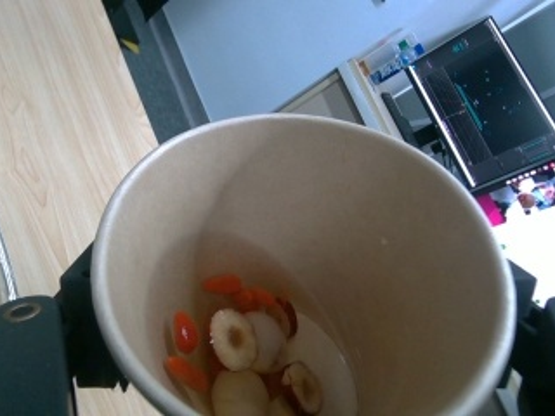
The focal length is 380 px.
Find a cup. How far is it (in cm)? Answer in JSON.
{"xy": [293, 201], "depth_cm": 11.5}
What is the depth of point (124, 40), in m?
1.583
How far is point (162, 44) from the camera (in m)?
1.792
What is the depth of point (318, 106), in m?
1.466
